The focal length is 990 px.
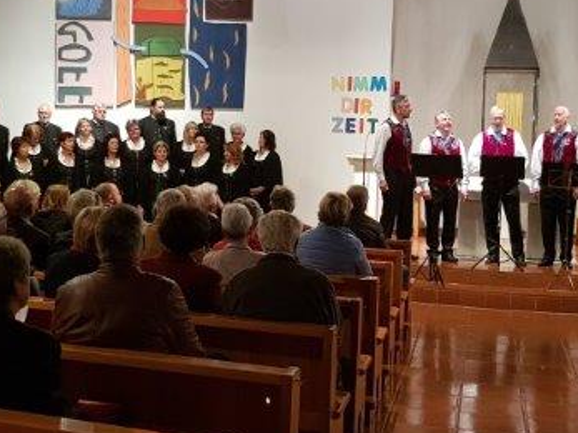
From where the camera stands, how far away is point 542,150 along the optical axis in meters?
8.73

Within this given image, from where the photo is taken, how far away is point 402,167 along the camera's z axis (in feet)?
28.4

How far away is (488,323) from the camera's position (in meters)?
6.99

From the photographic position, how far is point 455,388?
16.5 ft

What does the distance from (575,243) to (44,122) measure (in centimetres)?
560

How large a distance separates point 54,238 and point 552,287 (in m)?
4.37

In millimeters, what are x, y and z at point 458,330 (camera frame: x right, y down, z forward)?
(1163, 779, 6714)

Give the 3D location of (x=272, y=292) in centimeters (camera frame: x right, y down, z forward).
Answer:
(-5, 25, 333)

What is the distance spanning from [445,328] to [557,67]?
4.47 metres

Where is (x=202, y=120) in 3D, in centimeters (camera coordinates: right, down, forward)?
(-86, -96, 986)

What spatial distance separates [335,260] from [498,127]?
4.73 meters

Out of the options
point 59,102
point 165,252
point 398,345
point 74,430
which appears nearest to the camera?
point 74,430

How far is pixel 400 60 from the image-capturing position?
1040cm

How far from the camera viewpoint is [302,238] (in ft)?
15.5

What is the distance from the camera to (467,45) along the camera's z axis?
10.4 metres

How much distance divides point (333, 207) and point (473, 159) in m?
4.81

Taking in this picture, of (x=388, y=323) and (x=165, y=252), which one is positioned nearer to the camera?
(x=165, y=252)

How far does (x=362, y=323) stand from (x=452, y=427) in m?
0.82

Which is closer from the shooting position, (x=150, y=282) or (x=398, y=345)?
(x=150, y=282)

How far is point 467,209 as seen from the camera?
9.98 meters

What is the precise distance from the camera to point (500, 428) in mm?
4303

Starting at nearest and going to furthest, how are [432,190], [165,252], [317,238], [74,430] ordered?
[74,430]
[165,252]
[317,238]
[432,190]
